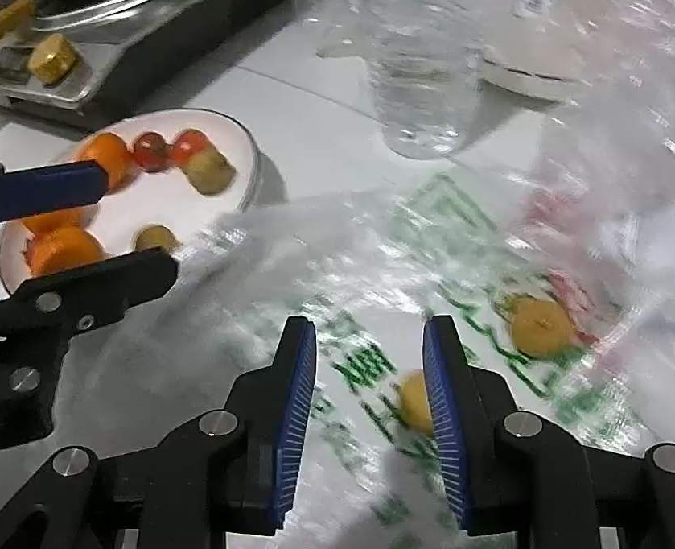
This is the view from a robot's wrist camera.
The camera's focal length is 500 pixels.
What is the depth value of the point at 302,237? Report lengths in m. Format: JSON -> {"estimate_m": 0.231}
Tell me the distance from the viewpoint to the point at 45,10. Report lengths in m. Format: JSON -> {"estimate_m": 0.396}
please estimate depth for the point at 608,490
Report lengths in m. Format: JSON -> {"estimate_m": 0.067}
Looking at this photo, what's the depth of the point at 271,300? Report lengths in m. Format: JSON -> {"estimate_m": 0.239}
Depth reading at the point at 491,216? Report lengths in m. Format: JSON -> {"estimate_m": 0.228}
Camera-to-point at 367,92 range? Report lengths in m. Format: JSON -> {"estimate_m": 0.360}
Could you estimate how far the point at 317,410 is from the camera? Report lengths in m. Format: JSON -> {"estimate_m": 0.205}
